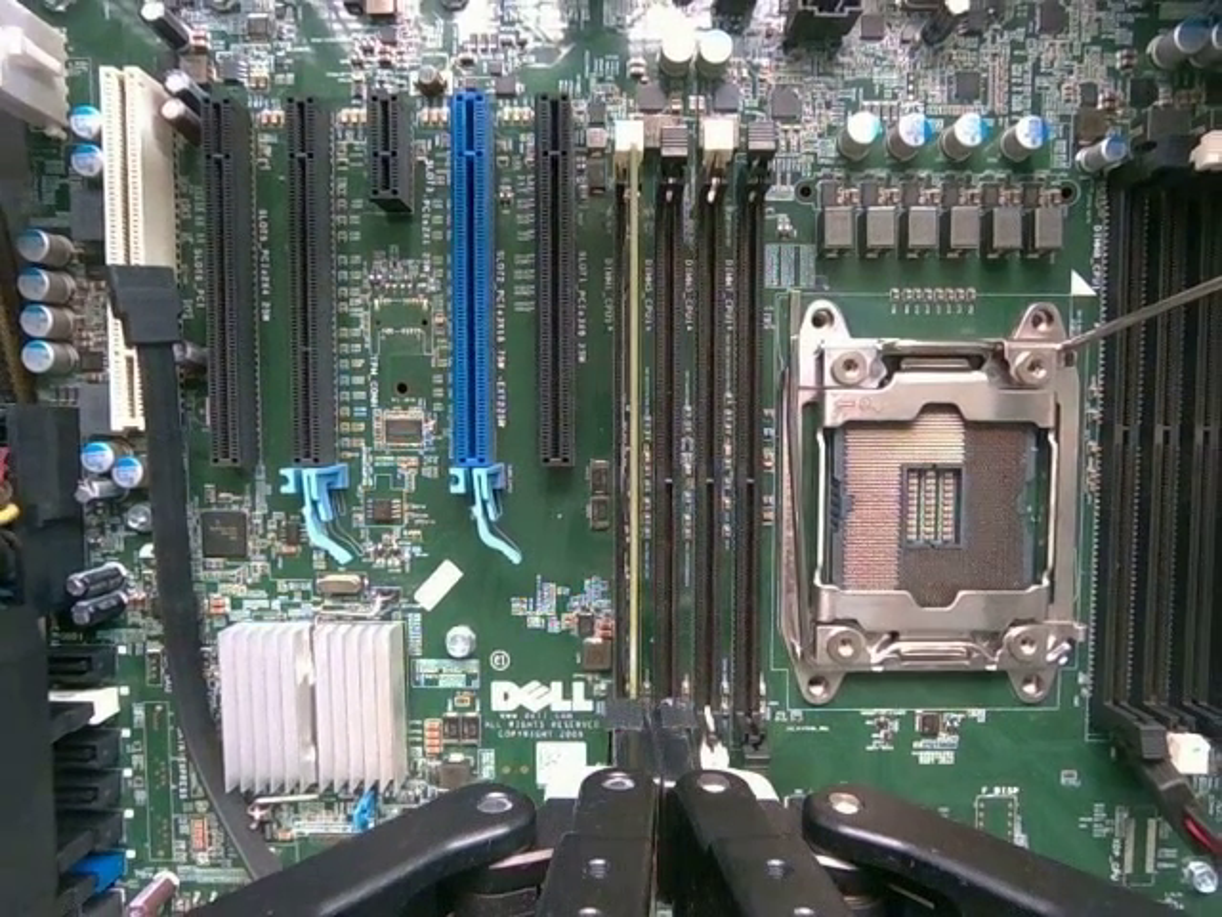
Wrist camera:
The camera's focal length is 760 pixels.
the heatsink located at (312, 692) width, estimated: 4.5 cm
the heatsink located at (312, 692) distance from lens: 18.8 cm
